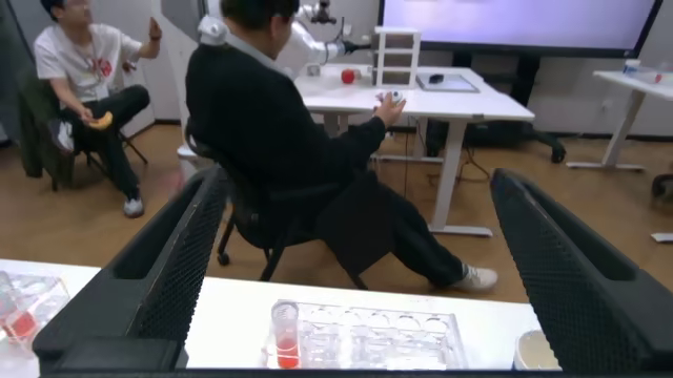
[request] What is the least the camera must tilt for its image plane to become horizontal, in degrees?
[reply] ~61°
